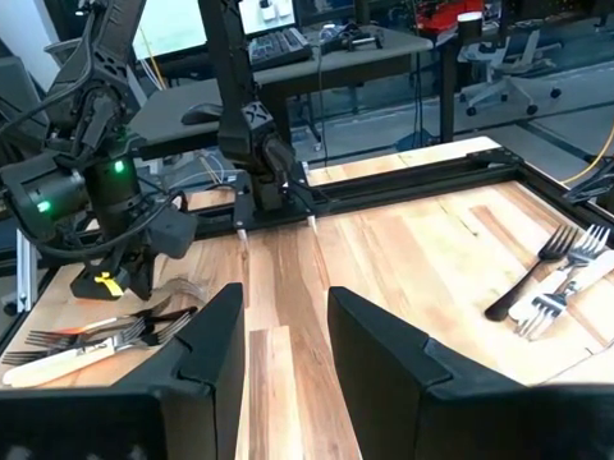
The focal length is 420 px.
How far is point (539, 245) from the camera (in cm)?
47.7
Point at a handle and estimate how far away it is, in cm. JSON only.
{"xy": [46, 369], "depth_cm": 45.6}
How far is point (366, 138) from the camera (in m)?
3.140
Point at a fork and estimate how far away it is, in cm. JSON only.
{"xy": [549, 302], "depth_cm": 38.9}
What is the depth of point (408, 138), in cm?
288.1
